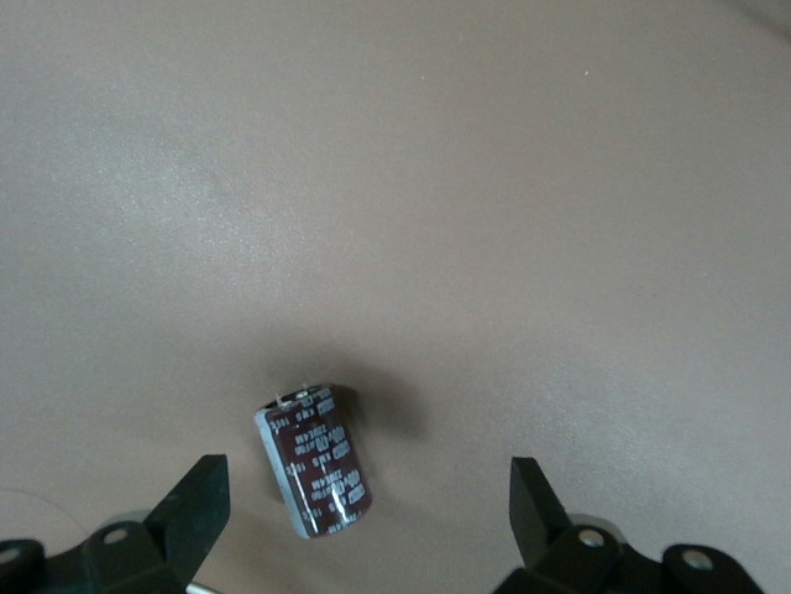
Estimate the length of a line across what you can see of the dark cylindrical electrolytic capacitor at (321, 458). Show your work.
Actual span ≈ 2.7 cm
Edges: (276, 475), (352, 448)
Apparent span = √((352 − 276)² + (475 − 448)²) = 81 px
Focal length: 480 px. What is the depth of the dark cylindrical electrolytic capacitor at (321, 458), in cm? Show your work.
Depth = focal length × actual span / apparent span = 480 × 2.7 / 81 = 16.0 cm
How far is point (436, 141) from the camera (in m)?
0.194
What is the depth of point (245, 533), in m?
0.185
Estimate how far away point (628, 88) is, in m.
0.203
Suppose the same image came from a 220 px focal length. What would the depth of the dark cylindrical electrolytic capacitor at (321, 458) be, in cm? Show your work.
Depth = focal length × actual span / apparent span = 220 × 2.7 / 81 = 7.3 cm
